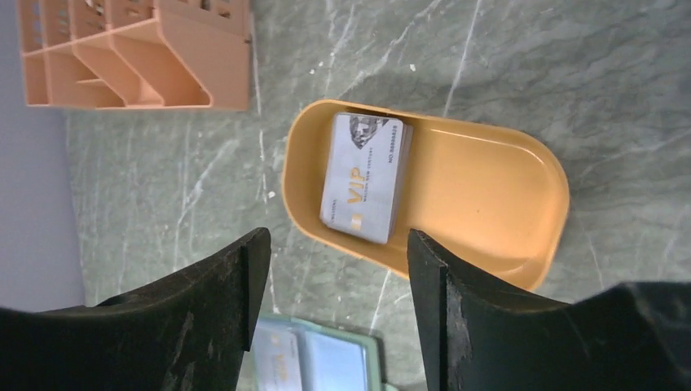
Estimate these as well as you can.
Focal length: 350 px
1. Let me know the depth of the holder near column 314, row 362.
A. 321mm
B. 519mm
A
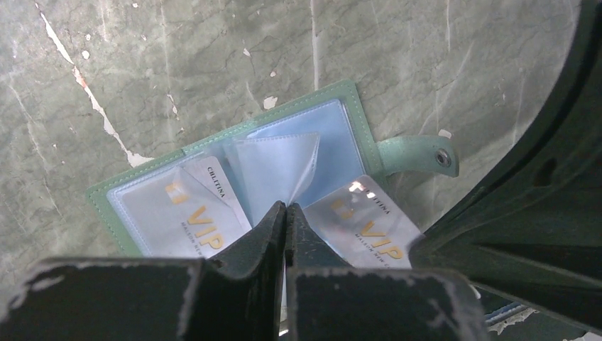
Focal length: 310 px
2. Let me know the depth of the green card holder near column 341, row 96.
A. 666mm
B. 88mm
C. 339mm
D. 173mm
D
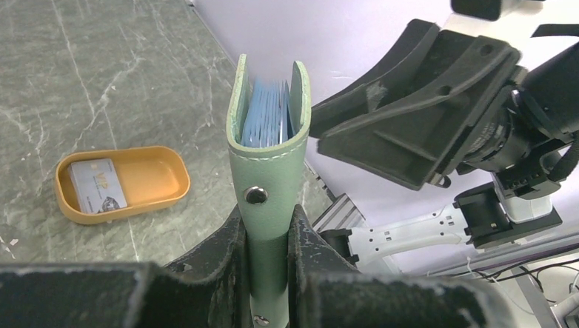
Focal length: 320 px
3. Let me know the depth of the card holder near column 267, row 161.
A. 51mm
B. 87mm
B
